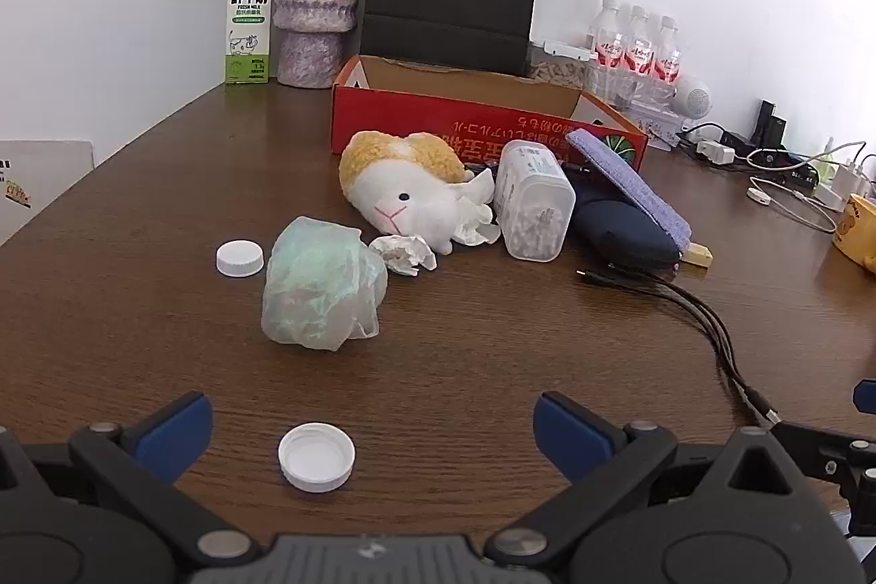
Question: Is a finger opening of 1cm too small for the white bottle cap at (317, 457)? Yes or no?
Answer: yes

Question: Is the milk carton at (248, 16) positioned nearer to the camera than the crumpled plastic bag at (319, 286), or farther away from it? Answer with closer or farther.
Answer: farther

Question: For the plush toy to reach the white bottle cap at (317, 457), which depth direction relative to the camera is needed: farther or closer?
Answer: closer

Question: The crumpled plastic bag at (319, 286) is the goal: which vertical direction on screen gets the milk carton at (248, 16) there?
Answer: down

Question: The red cardboard box at (410, 115) is the goal; which way does the white bottle cap at (317, 457) move relative to the camera: farther or closer?
Answer: farther

